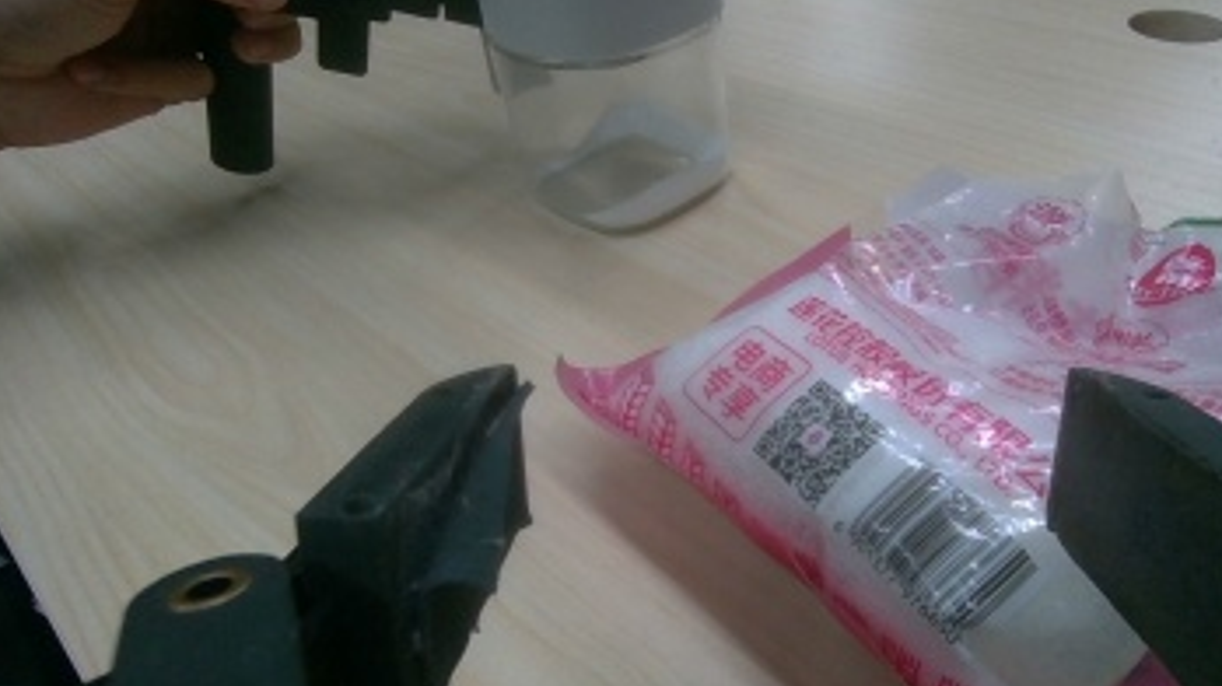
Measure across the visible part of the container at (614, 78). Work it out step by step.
True size ≈ 8.2 cm
Edge pixels: (495, 86), (722, 75)
Apparent size = √((722 - 495)² + (86 - 75)²) = 227 px
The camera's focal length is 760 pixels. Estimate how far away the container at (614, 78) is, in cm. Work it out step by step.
Depth = focal length · true size / apparent size = 760 · 8.2 / 227 = 27.5 cm
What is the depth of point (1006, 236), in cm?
20.9
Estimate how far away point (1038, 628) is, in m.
0.126
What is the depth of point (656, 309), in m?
0.258
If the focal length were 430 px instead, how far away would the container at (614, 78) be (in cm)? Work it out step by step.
Depth = focal length · true size / apparent size = 430 · 8.2 / 227 = 15.5 cm
